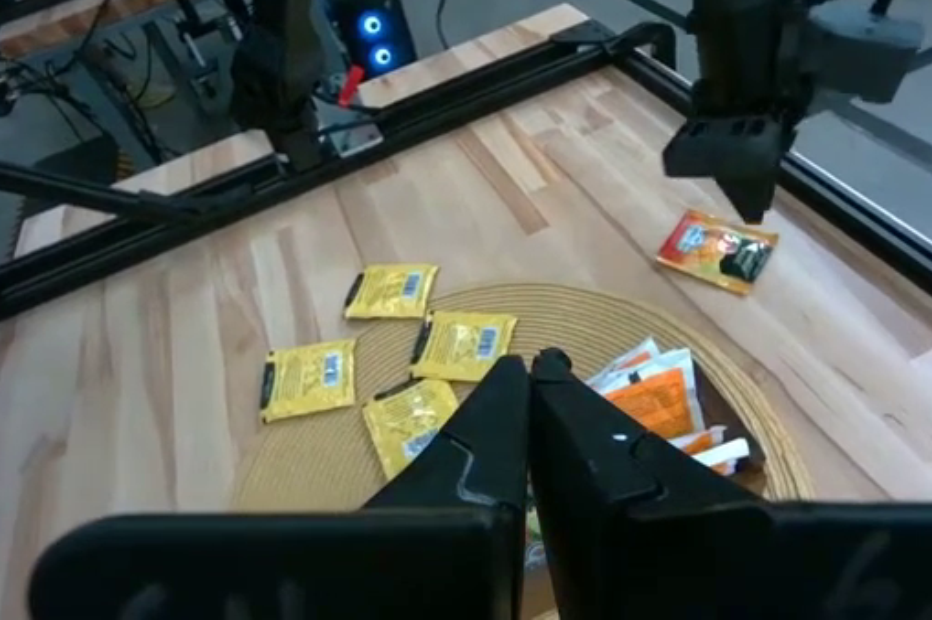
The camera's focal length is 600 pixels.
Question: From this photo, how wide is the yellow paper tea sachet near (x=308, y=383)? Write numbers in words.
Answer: seven centimetres

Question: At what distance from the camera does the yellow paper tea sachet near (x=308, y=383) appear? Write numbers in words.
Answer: forty-six centimetres

